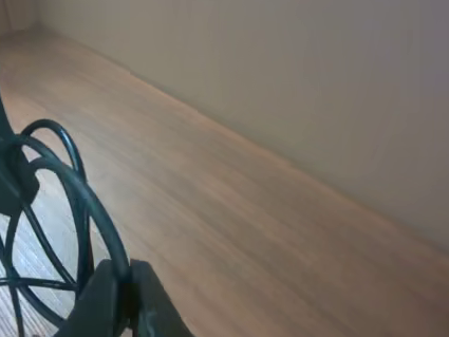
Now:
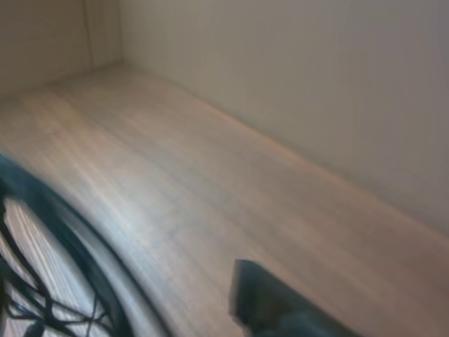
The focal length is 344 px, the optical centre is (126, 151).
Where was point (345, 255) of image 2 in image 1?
[250, 204]
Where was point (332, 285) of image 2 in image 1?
[239, 230]
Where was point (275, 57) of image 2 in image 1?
[191, 26]
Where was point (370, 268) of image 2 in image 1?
[269, 214]
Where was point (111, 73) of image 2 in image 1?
[29, 38]
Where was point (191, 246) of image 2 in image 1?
[117, 207]
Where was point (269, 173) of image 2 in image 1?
[187, 136]
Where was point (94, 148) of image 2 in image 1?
[15, 116]
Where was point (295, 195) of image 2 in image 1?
[209, 155]
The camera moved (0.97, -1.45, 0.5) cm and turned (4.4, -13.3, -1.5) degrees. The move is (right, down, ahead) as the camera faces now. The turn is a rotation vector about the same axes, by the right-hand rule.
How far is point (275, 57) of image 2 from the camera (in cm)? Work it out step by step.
Match in image 1: (191, 26)
Lens distortion: small
Without the rotation = (191, 26) rotated by (-4.4, 13.3, 1.5) degrees = (279, 50)
Shift in y = 50 − 57 = -7 px, too small to triangulate
Depth ≈ 64.5 cm
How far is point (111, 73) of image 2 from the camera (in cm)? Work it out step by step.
Match in image 1: (29, 38)
Lens distortion: small
Without the rotation = (29, 38) rotated by (-4.4, 13.3, 1.5) degrees = (115, 69)
Shift in x = 115 − 111 = 4 px, too small to triangulate
Depth ≈ 104.6 cm
